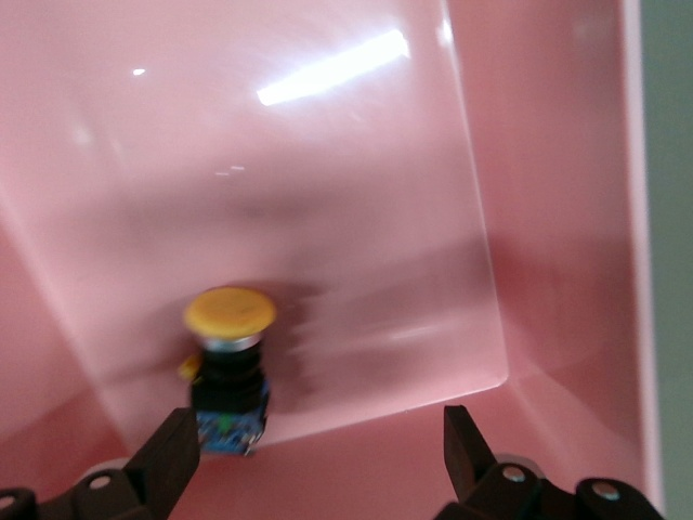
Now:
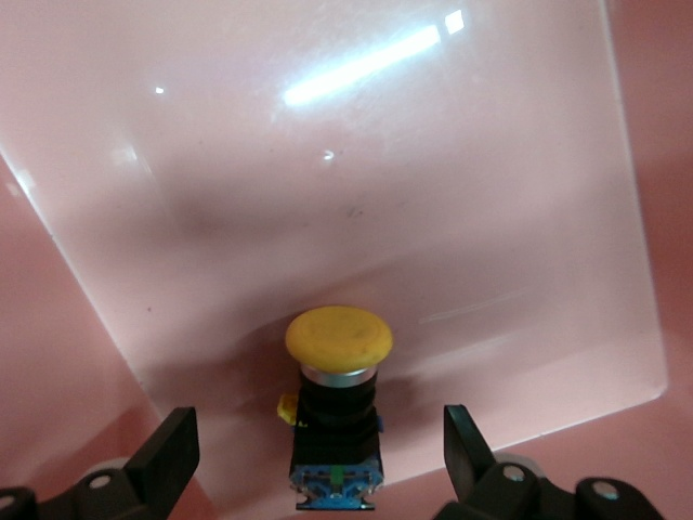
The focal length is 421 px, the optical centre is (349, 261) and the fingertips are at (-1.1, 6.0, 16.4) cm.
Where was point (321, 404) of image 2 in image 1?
[211, 364]
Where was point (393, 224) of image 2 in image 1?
[284, 226]
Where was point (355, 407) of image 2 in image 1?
[240, 369]
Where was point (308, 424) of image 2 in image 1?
[204, 379]
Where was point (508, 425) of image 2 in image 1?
[380, 400]
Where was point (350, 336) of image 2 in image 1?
[238, 311]
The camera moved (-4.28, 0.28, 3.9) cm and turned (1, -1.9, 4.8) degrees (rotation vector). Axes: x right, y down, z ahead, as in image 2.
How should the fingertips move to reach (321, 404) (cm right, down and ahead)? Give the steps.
In image 1: (211, 364)
Lens distortion: small
Corrected for the turn = (211, 364) rotated by (-1, 1.9, -4.8) degrees = (235, 381)
Shift in x = 235 - 321 = -86 px
Pixels from centre = 235 - 349 = -114 px
Depth = (focal length * move right - pixels from centre * move ahead) / shift = (421 * (-4.28) - (-114) * 3.9) / (-86) = (-1801.88 - (-444.6)) / (-86) = -1357.28 / (-86) = 15.8 cm
Right of the camera = (x - centre x) * depth / focal length = (321 - 349) * 15.8 / 421 = -1.1 cm
Down from the camera = (y - centre y) * depth / focal length = (404 - 261) * 15.8 / 421 = 5.4 cm
Offset = (right, down, depth) - fingertips = (-1.1, 5.4, 15.8) - (-1.1, 6.0, 16.4) = (0.0, -0.6, -0.6) cm
Would the fingertips close on that exact spot? yes
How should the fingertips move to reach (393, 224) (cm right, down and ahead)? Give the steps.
In image 1: (284, 226)
Lens distortion: small
Corrected for the turn = (284, 226) rotated by (-1, 1.9, -4.8) degrees = (296, 238)
Shift in x = 296 - 393 = -97 px
Pixels from centre = 296 - 349 = -53 px
Depth = (focal length * move right - pixels from centre * move ahead) / shift = (421 * (-4.28) - (-53) * 3.9) / (-97) = (-1801.88 - (-206.7)) / (-97) = -1595.18 / (-97) = 16.4 cm
Right of the camera = (x - centre x) * depth / focal length = (393 - 349) * 16.4 / 421 = 1.7 cm
Down from the camera = (y - centre y) * depth / focal length = (224 - 261) * 16.4 / 421 = -1.4 cm
Offset = (right, down, depth) - fingertips = (1.7, -1.4, 16.4) - (-1.1, 6.0, 16.4) = (2.8, -7.4, 0.0) cm
Would the fingertips close on that exact spot? no
